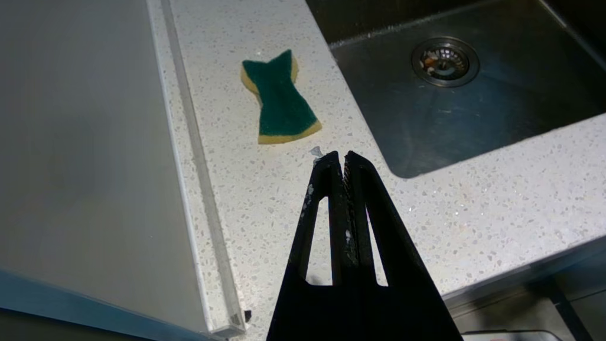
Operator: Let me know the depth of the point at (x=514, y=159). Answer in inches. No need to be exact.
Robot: Maybe 13in.
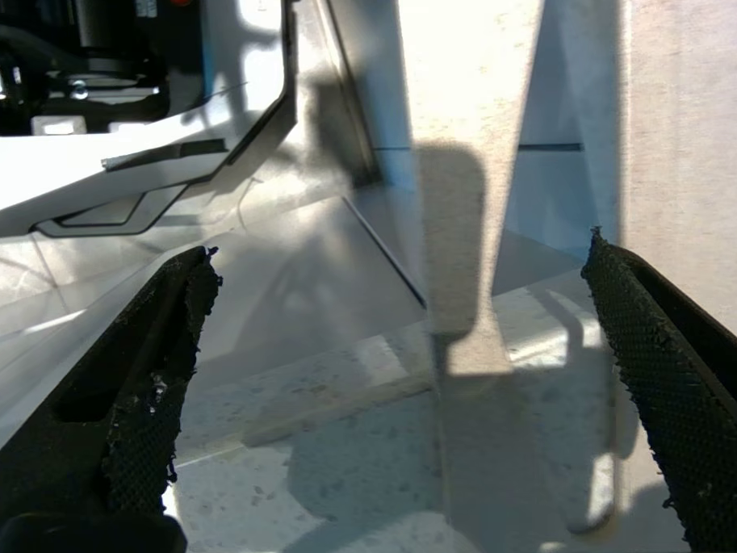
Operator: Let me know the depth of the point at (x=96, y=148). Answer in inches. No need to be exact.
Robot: Maybe 26in.
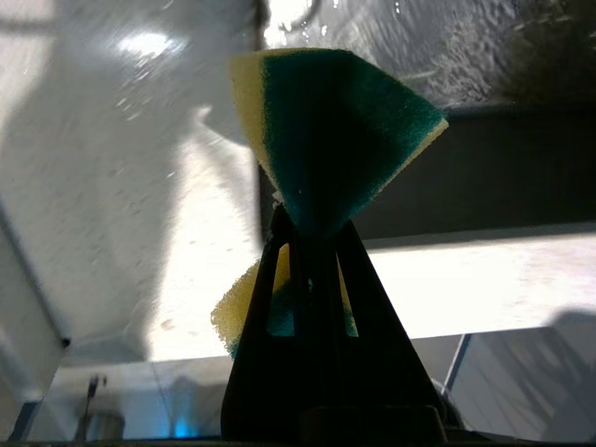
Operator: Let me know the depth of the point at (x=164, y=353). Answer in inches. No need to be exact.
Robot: Maybe 12in.
